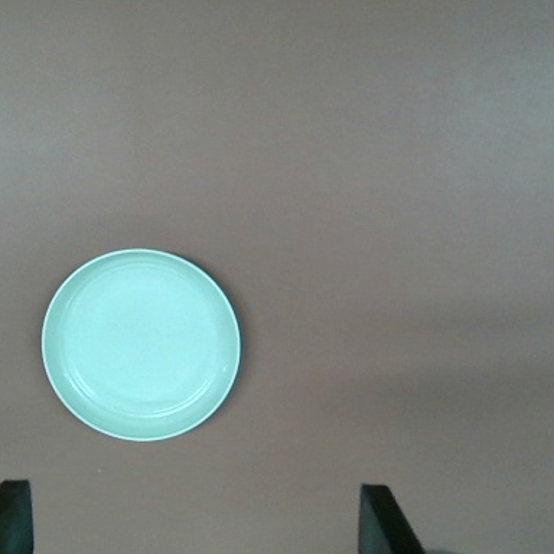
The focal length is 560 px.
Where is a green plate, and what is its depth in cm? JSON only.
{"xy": [142, 345], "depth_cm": 58.0}
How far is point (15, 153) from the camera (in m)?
0.55
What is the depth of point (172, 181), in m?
0.56
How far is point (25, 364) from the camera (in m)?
0.59
